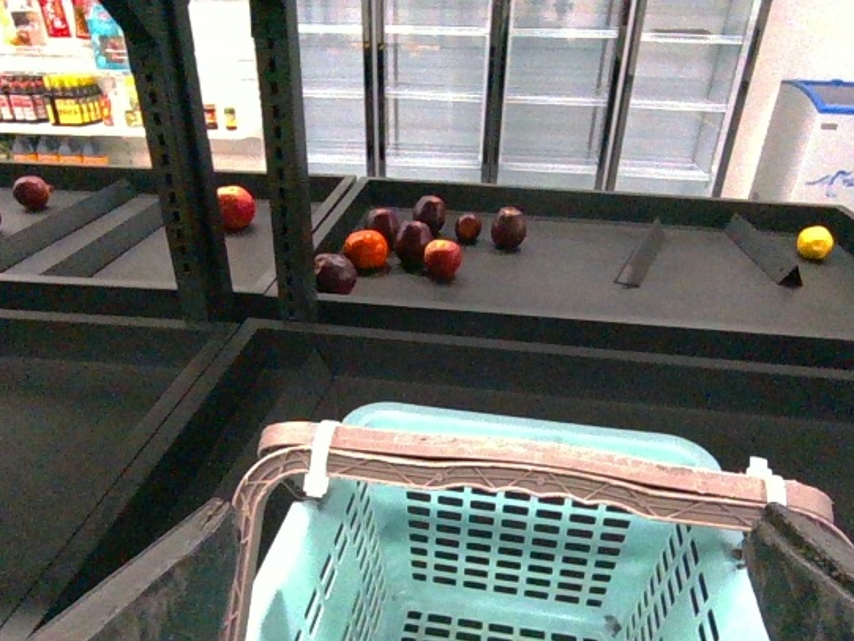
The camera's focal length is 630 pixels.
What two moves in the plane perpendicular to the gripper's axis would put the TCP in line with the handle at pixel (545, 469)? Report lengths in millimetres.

right 42 mm / down 102 mm

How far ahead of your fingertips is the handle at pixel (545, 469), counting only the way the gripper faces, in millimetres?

146 mm

